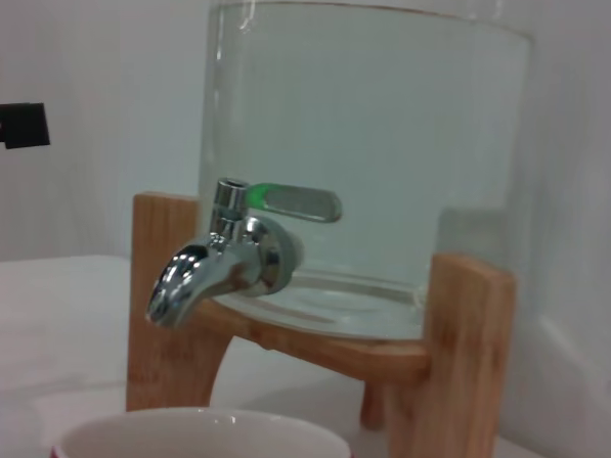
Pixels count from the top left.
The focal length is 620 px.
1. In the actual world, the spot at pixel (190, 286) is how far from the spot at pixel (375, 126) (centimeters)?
9.4 centimeters
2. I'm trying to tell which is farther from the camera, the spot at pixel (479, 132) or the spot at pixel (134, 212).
The spot at pixel (134, 212)
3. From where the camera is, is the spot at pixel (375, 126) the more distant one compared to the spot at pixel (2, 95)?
No
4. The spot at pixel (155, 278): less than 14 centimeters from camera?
No
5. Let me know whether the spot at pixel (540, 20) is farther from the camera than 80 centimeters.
No
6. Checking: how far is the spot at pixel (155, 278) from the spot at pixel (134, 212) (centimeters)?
3.6 centimeters
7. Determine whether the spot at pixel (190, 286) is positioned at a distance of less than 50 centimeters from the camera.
Yes
